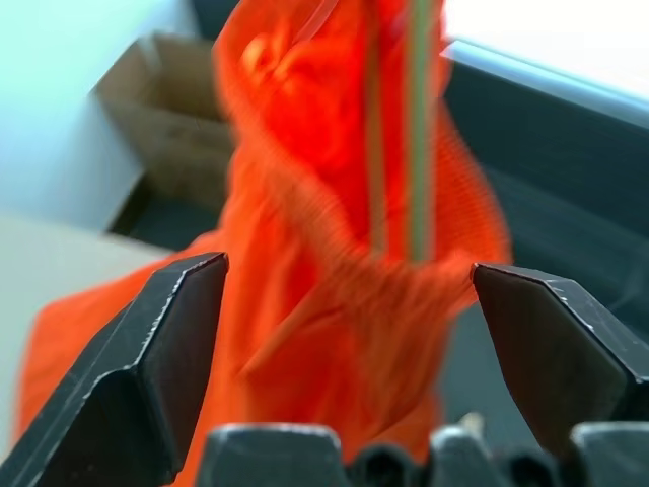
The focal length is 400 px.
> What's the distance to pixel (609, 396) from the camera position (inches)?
Approximately 2.4 in.
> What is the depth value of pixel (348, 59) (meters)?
0.141 m or so.
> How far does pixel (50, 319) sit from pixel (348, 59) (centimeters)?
About 28.6 cm apart.
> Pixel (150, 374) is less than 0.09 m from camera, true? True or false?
true
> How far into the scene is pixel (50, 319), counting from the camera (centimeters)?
Depth: 29.3 cm.
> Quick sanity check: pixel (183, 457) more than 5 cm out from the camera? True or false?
true
